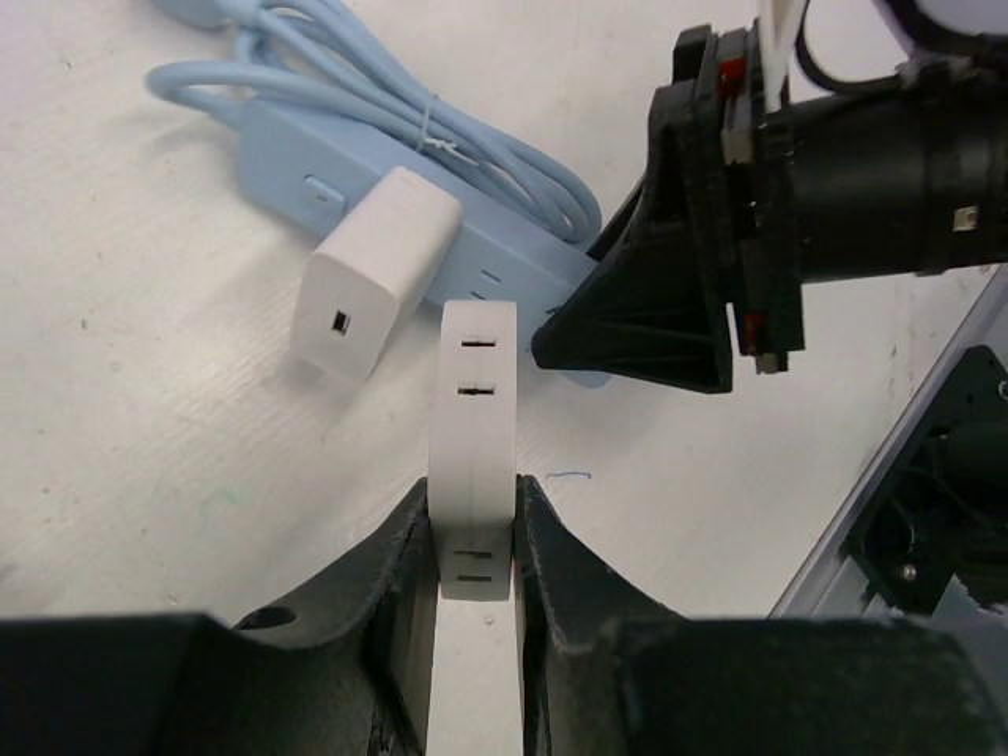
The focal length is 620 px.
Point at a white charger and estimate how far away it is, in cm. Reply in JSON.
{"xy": [375, 271], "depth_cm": 19.4}
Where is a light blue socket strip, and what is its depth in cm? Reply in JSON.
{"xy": [489, 260], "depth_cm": 24.3}
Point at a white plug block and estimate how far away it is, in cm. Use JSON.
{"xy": [476, 418], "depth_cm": 13.1}
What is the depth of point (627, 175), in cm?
34.0
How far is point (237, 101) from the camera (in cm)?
25.7
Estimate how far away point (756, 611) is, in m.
0.325
